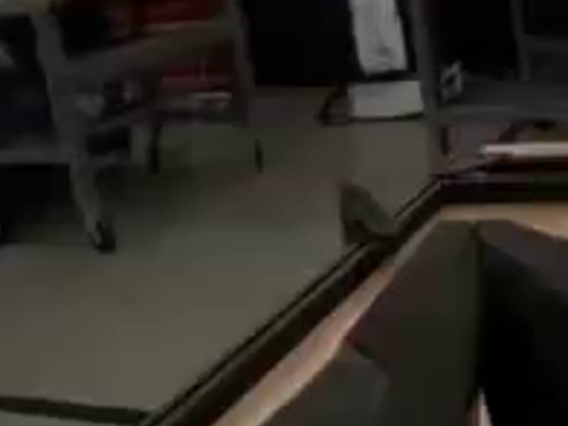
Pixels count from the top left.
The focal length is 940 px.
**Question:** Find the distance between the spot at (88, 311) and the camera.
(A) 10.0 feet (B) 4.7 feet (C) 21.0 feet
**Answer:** A

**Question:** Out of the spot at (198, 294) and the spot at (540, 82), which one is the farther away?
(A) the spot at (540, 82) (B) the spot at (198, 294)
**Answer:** A

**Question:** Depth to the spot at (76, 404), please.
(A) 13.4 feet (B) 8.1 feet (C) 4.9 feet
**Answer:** B

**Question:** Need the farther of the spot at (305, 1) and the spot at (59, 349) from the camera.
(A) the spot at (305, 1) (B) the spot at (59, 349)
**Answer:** A

